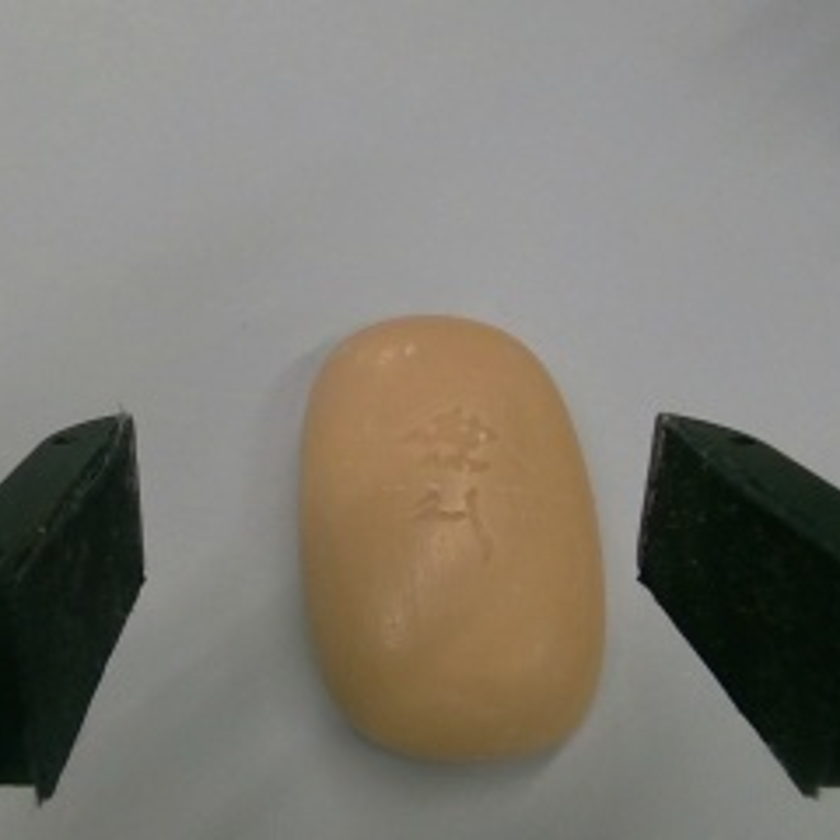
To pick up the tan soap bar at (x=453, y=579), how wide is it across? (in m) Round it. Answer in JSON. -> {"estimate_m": 0.06}
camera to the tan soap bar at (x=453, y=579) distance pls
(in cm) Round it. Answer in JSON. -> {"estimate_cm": 14}
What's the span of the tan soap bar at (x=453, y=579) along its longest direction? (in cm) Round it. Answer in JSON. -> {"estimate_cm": 9}
